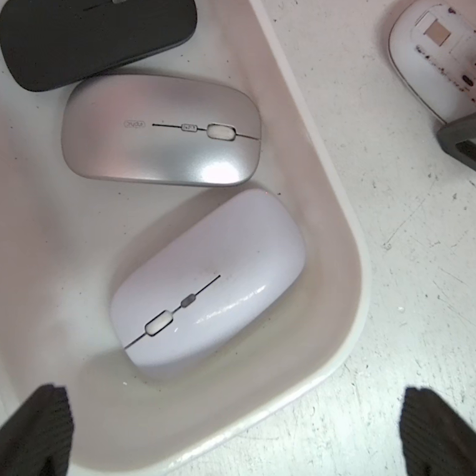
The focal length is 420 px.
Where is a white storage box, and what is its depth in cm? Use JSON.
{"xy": [50, 235], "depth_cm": 23.6}
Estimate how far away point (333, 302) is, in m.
0.217
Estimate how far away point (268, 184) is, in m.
0.254
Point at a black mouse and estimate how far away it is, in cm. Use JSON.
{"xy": [112, 12], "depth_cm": 23.7}
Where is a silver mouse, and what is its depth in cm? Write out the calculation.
Position in the image: (145, 128)
Endpoints: (63, 122), (260, 136)
Span in the image = √((260 − 63)² + (136 − 122)²) = 197 px
Actual span ≈ 11.0 cm
Depth = focal length × actual span / span in the image = 420 × 11.0 / 197 = 23.5 cm
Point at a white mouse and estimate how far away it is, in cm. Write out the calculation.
Position in the image: (216, 277)
Endpoints: (125, 350), (291, 217)
Span in the image = √((291 − 125)² + (350 − 217)²) = 213 px
Actual span ≈ 11.0 cm
Depth = focal length × actual span / span in the image = 420 × 11.0 / 213 = 21.7 cm
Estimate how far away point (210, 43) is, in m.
0.262
